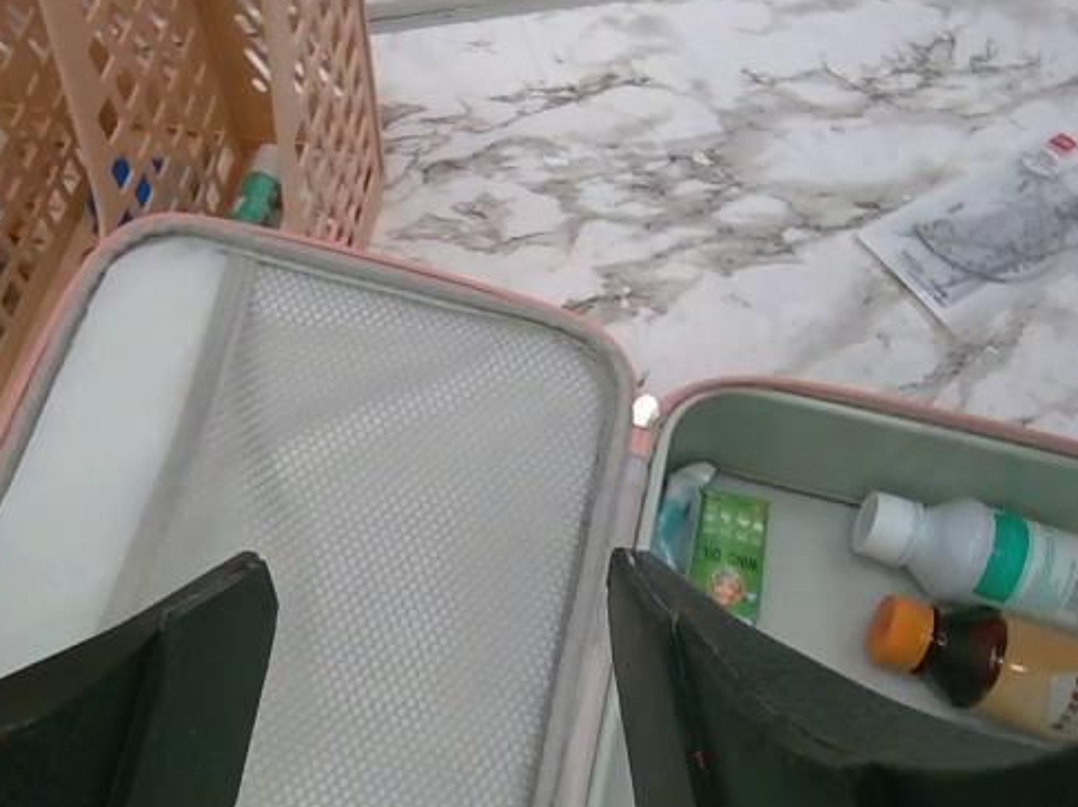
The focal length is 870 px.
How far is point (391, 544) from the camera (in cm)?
30.6
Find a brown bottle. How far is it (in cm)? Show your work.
Pixel: (1052, 683)
Opposite edges: (998, 719), (1028, 624)
Apparent size = sqrt((1028 - 998)^2 + (719 - 624)^2) = 100 px
Physical size: about 4.0 cm
Distance = focal length * physical size / apparent size = 870 * 4.0 / 100 = 34.8 cm
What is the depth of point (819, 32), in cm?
56.5
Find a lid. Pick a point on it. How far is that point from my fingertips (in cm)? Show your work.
Where the fingertips would meet: pixel (438, 570), depth: about 14.9 cm
Lid: pixel (888, 522), depth: about 36.9 cm
Forward = object depth - fingertip depth = 36.9 - 14.9 = 22.0 cm
Right of the fingertips: about 18.1 cm
Down from the fingertips: about 0.7 cm
Distance = sqrt(forward^2 + right^2 + down^2) = sqrt(22.0^2 + 18.1^2 + 0.7^2) = 28.5 cm
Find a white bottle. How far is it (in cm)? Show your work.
Pixel: (968, 550)
Opposite edges: (978, 603), (1002, 512)
Apparent size = sqrt((1002 - 978)^2 + (603 - 512)^2) = 94 px
Physical size: about 3.9 cm
Distance = focal length * physical size / apparent size = 870 * 3.9 / 94 = 36.1 cm
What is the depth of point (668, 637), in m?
0.11
